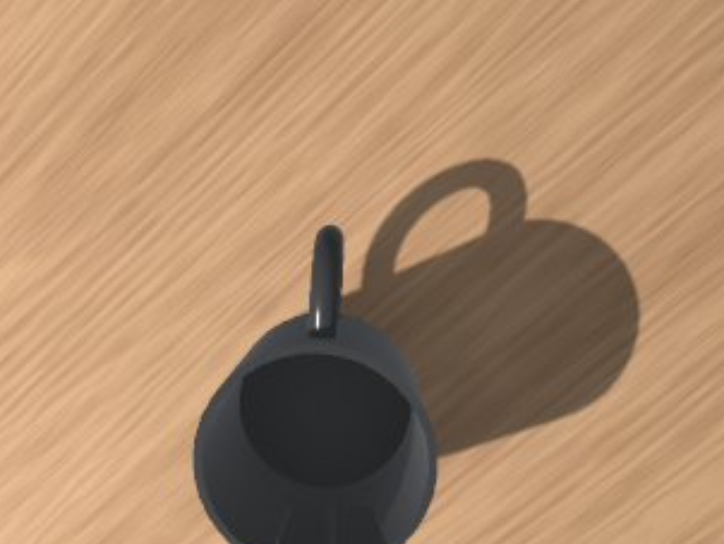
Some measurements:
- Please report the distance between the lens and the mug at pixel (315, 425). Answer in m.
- I'd say 0.325 meters.
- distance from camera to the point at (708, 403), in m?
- It's 0.330 meters away.
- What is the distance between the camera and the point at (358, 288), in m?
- About 0.326 meters.
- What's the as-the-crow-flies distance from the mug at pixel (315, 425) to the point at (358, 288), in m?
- Around 0.062 meters, point to point.
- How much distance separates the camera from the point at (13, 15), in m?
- It's 0.318 meters away.
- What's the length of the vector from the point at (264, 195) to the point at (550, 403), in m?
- About 0.150 meters.
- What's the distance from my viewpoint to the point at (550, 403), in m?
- Somewhere near 0.330 meters.
